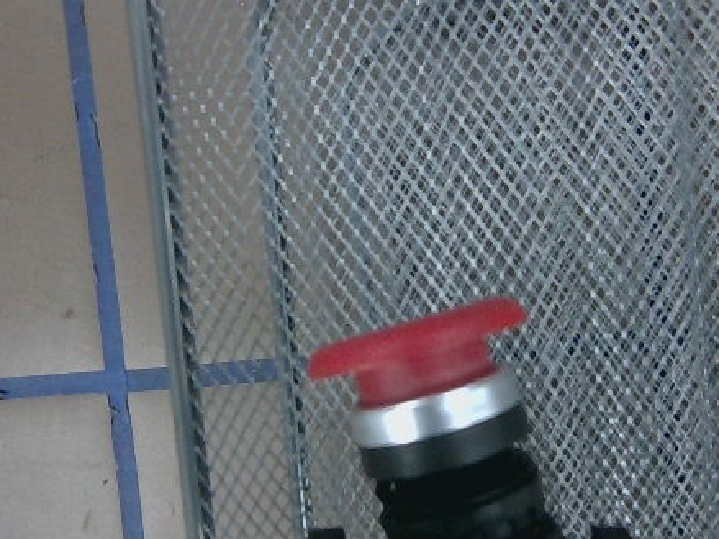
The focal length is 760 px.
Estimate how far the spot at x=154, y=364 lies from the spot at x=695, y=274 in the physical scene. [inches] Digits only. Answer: 9.1
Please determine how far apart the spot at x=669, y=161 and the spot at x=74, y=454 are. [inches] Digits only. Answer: 11.2
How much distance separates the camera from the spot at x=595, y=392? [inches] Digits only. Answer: 10.0
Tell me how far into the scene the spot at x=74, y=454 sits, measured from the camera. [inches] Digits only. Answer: 14.0
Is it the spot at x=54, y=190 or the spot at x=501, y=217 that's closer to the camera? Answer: spot at x=501, y=217
